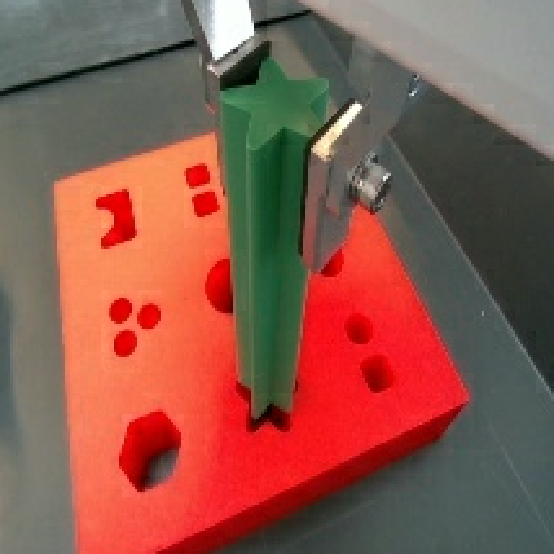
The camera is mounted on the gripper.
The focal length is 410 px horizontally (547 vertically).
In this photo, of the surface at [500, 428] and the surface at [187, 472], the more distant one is the surface at [500, 428].
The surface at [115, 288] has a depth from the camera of 11 inches.
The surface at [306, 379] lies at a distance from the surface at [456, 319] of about 6 inches.
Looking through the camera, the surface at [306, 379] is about 10 inches away.
